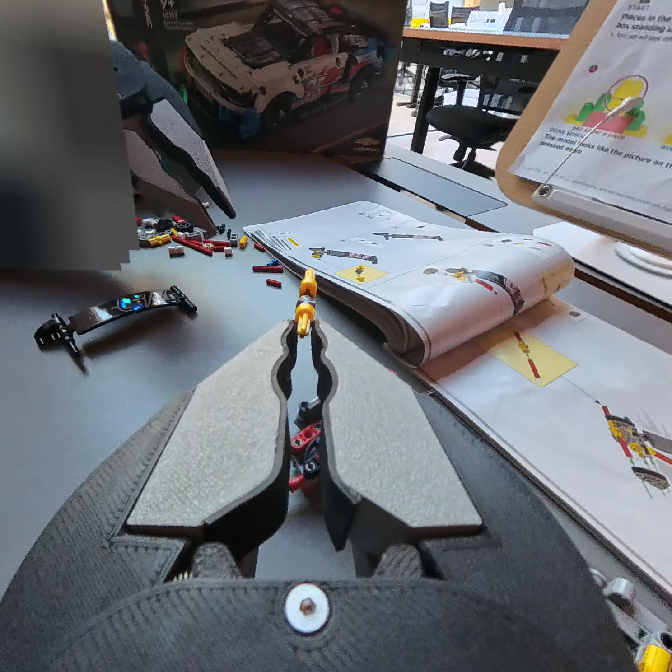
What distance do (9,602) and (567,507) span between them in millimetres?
243

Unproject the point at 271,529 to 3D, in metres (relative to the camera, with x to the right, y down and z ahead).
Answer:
(-0.013, 0.040, 0.071)

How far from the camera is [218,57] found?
0.615 metres

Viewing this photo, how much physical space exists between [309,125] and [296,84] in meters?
0.063

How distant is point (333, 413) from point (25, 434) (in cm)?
23.2

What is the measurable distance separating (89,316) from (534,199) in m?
0.432

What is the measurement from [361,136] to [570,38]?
14.14 inches

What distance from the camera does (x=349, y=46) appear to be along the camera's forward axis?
2.028ft

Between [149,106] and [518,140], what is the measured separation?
367 mm

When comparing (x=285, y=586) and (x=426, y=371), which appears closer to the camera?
(x=285, y=586)

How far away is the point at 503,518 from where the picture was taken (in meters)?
0.067

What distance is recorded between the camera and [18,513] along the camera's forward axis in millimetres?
173

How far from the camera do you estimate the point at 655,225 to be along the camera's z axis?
336 millimetres

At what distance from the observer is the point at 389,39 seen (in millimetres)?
614

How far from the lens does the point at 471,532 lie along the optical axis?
0.064 m

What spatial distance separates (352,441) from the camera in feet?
0.265

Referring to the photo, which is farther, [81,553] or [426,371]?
[426,371]

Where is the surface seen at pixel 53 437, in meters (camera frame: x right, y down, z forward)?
(-0.177, 0.064, 0.208)

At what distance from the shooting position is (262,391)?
0.094 metres

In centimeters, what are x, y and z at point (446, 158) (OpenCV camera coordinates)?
(79.1, -128.7, 285.6)
